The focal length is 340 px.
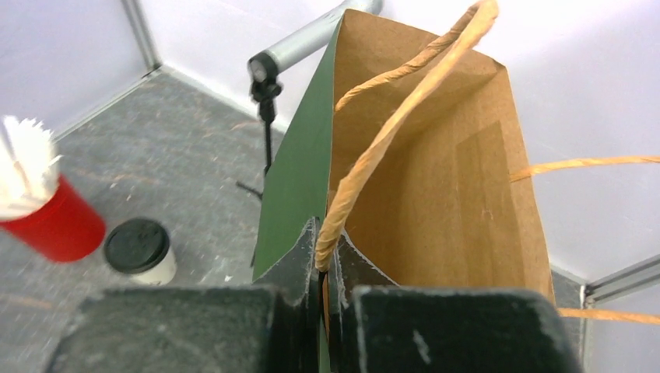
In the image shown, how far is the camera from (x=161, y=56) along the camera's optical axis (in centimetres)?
90.0

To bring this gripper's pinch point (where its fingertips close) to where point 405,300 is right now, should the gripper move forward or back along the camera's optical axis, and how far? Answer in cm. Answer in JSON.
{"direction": "back", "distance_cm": 11.6}

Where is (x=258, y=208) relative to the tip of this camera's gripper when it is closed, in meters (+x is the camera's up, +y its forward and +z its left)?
(-0.026, 0.534, 0.141)

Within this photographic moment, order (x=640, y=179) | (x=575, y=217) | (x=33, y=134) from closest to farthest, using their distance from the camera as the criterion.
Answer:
(x=33, y=134) → (x=640, y=179) → (x=575, y=217)

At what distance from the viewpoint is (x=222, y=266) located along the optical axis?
1.991 ft

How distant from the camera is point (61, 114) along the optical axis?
2.588ft

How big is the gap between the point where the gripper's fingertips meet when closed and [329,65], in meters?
0.086

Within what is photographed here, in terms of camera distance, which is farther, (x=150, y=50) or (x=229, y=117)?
(x=150, y=50)

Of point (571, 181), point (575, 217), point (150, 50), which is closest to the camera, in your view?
point (571, 181)

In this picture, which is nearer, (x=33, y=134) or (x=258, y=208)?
(x=33, y=134)

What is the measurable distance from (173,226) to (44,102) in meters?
0.440

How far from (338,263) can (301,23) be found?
0.614 m

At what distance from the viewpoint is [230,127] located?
2.630 feet

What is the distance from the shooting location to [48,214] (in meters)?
0.484

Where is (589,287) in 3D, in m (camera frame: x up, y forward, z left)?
(-0.204, 0.677, -0.531)

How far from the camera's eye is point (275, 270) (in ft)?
0.291

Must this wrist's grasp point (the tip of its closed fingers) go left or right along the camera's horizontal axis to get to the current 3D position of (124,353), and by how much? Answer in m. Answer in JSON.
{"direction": "left", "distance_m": 0.017}

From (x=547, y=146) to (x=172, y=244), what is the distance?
67.0cm

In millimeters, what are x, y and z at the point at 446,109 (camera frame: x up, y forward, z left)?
(57, 242, -85)

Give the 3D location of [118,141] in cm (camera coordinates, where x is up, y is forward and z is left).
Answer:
(10.4, 74.1, 46.5)

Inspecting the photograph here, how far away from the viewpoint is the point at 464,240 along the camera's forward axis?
21.6 centimetres

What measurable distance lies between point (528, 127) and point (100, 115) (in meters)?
0.888

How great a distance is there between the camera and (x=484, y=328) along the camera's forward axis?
3.1cm

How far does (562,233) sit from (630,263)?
12.0cm

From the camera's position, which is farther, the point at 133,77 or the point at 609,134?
the point at 133,77

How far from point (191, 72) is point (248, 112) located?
0.660ft

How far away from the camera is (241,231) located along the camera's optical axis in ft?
2.131
